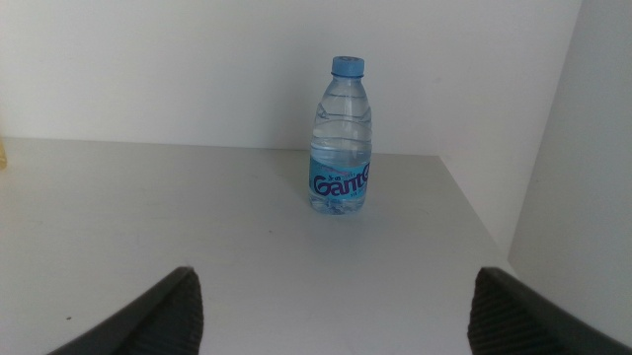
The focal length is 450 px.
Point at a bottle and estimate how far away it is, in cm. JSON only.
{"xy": [341, 138], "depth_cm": 47.2}
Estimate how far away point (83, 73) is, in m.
0.596
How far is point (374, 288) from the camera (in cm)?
40.2
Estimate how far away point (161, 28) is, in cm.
57.6
